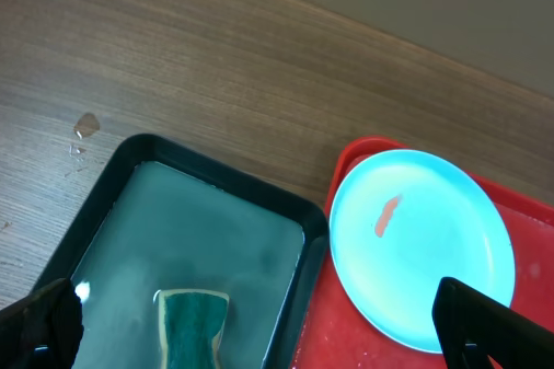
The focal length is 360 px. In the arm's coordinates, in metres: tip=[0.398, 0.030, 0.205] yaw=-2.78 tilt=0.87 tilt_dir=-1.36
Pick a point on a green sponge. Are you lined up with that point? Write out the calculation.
Green sponge: at (193, 308)
Where the gripper would land if it went straight down: (211, 312)
Error right in the image ≈ -0.015 m
Error up in the image ≈ 0.003 m
Image right, in the arm's axes = (cos(yaw), sin(yaw)) = (cos(-2.78), sin(-2.78)) = (-0.935, -0.354)
Image up, in the arm's axes = (-sin(yaw), cos(yaw)) = (0.354, -0.935)
Move = error right × image right + error up × image up = -0.015 × (-0.935, -0.354) + 0.003 × (0.354, -0.935) = (0.015, 0.003) m
Goal = tip + move = (0.398, 0.030) + (0.015, 0.003) = (0.413, 0.033) m
Distance to move = √(0.015² + 0.003²) = 0.015 m
Lined up (within 0.02 m)? 0.015 < 0.02, so yes
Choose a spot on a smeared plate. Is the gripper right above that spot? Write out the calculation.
Smeared plate: at (408, 198)
Where the gripper would land if it went straight down: (211, 312)
Error right in the image ≈ 0.193 m
Error up in the image ≈ 0.109 m
Image right, in the arm's axes = (cos(yaw), sin(yaw)) = (cos(-2.78), sin(-2.78)) = (-0.935, -0.354)
Image up, in the arm's axes = (-sin(yaw), cos(yaw)) = (0.354, -0.935)
Move = error right × image right + error up × image up = 0.193 × (-0.935, -0.354) + 0.109 × (0.354, -0.935) = (-0.142, -0.170) m
Goal = tip + move = (0.398, 0.030) + (-0.142, -0.170) = (0.256, -0.140) m
Distance to move = √((-0.142)² + (-0.170)²) = 0.222 m
Lined up (within 0.02 m)? 0.222 ≥ 0.02, so no
